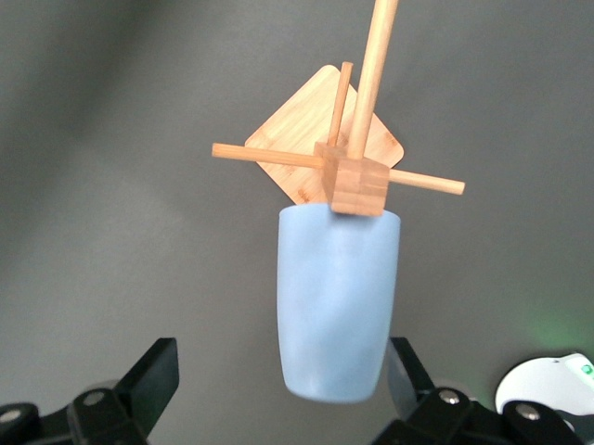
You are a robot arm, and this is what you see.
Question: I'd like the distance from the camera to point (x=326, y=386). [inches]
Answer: 7.7 in

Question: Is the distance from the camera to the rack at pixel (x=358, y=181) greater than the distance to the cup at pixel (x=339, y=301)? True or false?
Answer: False

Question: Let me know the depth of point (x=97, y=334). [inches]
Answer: 22.5 in

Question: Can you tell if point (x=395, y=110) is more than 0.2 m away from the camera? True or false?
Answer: True

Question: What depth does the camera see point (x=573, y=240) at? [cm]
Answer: 54.0 cm

